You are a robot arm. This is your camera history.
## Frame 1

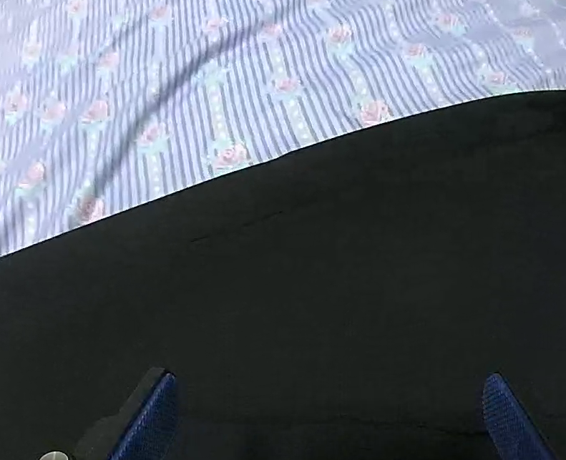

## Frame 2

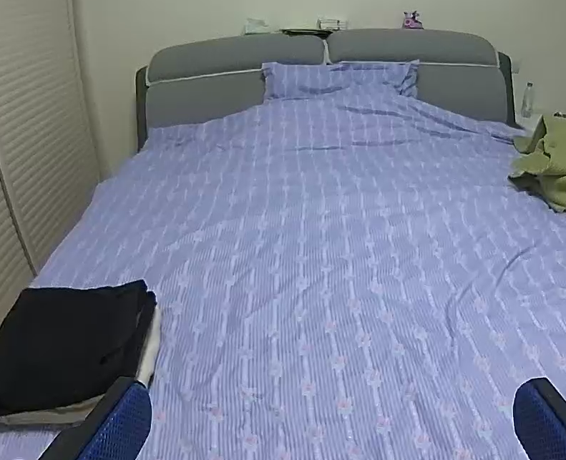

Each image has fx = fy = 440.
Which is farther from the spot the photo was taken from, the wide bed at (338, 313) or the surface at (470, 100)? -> The surface at (470, 100).
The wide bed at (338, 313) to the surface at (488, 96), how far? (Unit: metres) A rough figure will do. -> 1.64 m.
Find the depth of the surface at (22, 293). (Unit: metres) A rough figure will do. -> 0.78 m.
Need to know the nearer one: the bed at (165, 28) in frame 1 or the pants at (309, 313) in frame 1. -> The pants.
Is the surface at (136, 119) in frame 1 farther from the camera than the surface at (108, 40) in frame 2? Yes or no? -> No.
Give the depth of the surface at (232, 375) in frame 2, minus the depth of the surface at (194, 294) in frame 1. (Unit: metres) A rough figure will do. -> 0.46 m.
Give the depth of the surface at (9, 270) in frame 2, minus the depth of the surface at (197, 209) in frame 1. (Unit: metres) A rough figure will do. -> 1.33 m.
